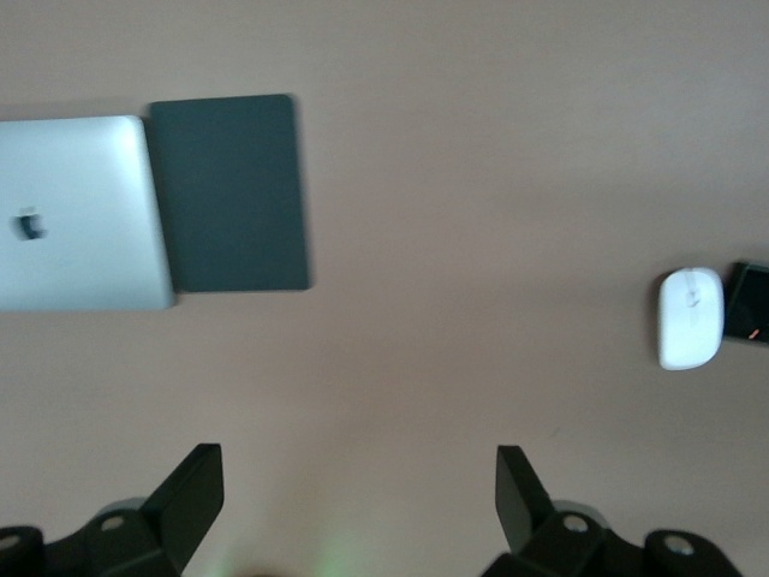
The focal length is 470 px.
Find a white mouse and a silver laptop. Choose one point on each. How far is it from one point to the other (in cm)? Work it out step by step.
White mouse: pixel (692, 291), depth: about 47.9 cm
Silver laptop: pixel (81, 233), depth: about 51.6 cm
Offset in the image plane: about 66.2 cm
Depth offset = 51.6 - 47.9 = 3.7 cm
Distance = sqrt(offset in the image plane^2 + depth offset^2) = sqrt(66.2^2 + 3.7^2) = 66.3 cm
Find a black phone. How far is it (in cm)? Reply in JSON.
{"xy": [746, 323], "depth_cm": 49.7}
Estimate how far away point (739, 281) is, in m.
0.485
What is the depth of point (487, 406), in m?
0.554
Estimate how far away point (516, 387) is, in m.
0.544
